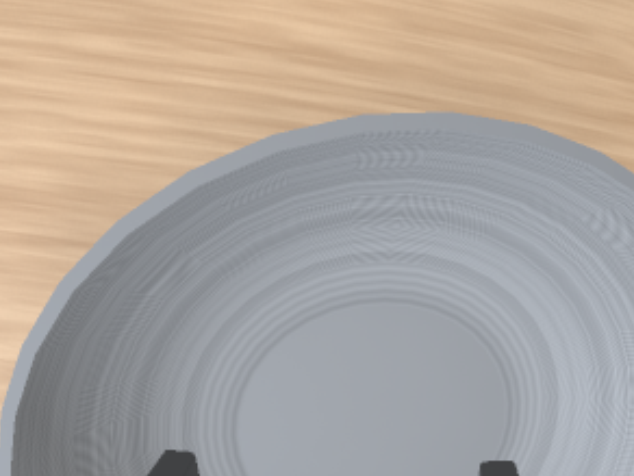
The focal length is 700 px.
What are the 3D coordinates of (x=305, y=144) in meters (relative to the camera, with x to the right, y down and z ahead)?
(-0.002, -0.016, 0.117)

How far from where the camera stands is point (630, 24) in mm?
162

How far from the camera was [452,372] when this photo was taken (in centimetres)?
18.0

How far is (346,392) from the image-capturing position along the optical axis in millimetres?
178

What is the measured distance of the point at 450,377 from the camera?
0.591 feet

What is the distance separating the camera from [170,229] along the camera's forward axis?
13.1 cm

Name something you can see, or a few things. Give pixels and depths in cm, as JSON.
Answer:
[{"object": "bowl", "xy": [387, 374], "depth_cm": 17.8}]

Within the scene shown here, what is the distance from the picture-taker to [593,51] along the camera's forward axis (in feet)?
0.536

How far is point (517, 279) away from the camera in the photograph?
6.62 inches

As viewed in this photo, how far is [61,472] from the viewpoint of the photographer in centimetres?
14.7
